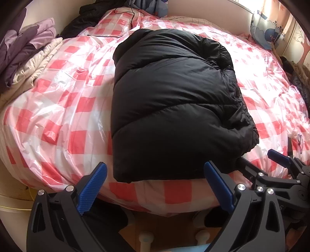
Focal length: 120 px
How far back from the black puffer jacket at pixel 174,104 is the spot at pixel 131,58 along the optical axis? In centimetres, please.
7.1 centimeters
Compare the red-and-white checked bed cover at pixel 64,108 with the spot at pixel 185,180: which one is closer to the camera?
the spot at pixel 185,180
How far away from the viewer does the spot at pixel 146,221 sit? In centimetres, please.
50.6 centimeters
What's the camera depth reading for the spot at pixel 67,169? In centimetres, please.
19.3 centimeters
What distance separates the spot at pixel 213,70 from the camera? In centimetres, please.
17.0 centimeters
Depth reading at the spot at pixel 99,53? In centimetres, please.
40.2 centimeters
